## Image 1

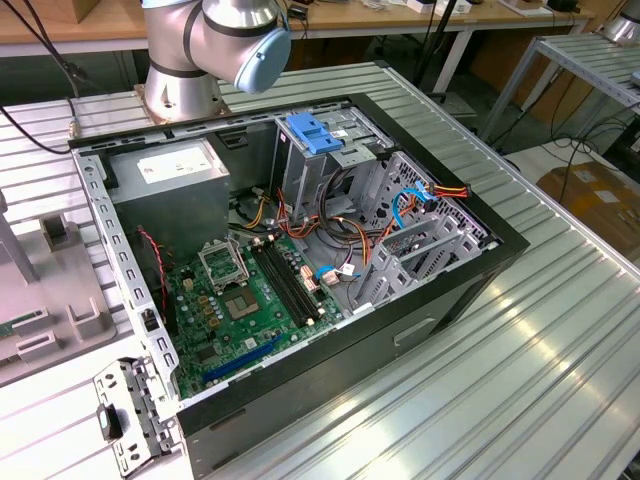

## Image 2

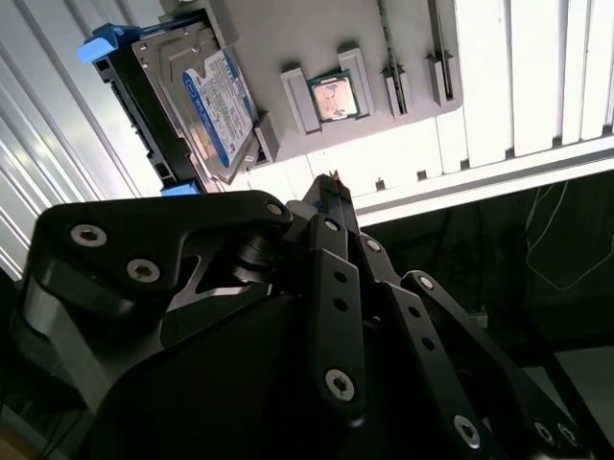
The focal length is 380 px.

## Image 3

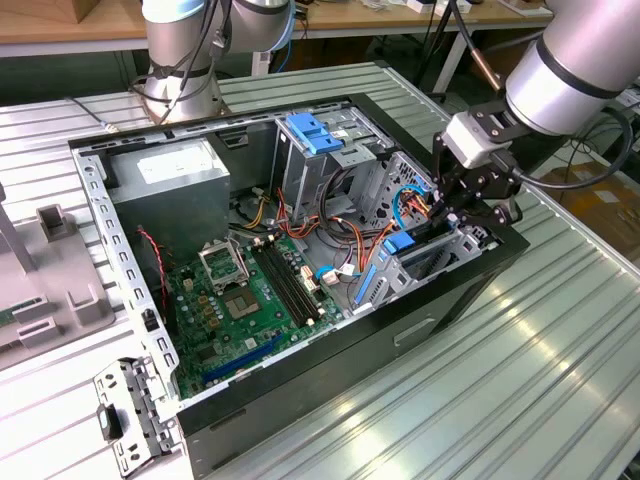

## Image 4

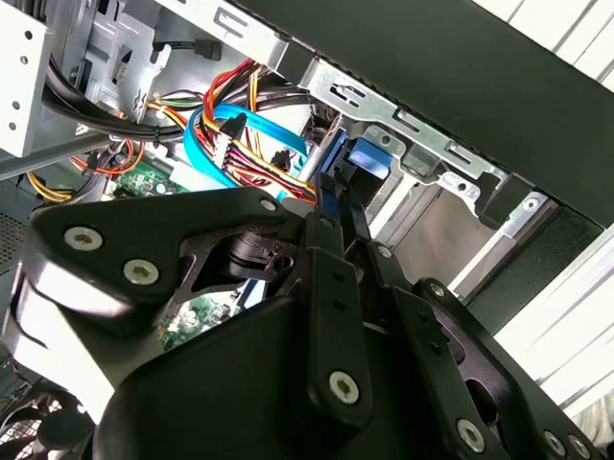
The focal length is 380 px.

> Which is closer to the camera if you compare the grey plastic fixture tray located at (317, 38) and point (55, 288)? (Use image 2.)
point (55, 288)
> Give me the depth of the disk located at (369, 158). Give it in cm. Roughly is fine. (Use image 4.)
around 15cm
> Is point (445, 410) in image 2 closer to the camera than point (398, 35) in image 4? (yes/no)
yes
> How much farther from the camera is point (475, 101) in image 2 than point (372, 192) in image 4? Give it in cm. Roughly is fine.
16cm
